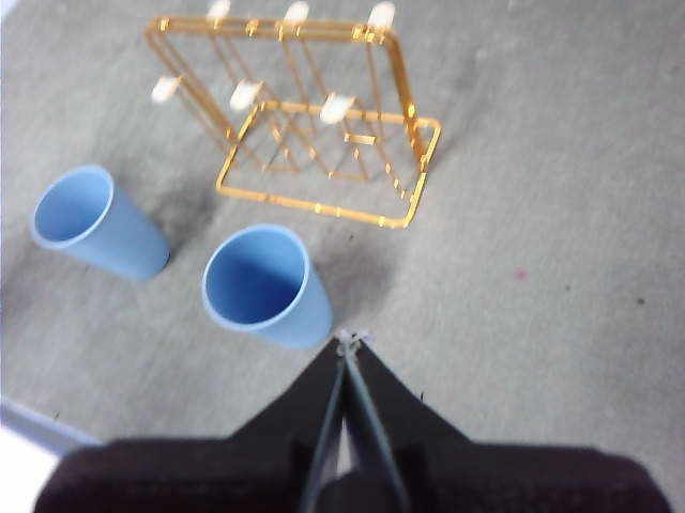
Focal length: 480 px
Query: How far forward until the jaws are level with the cup at (262, 289)?
Result: ~26.7 cm
Query: lateral delta fingertips to the cup at (262, 289)
Result: left: 7.6 cm
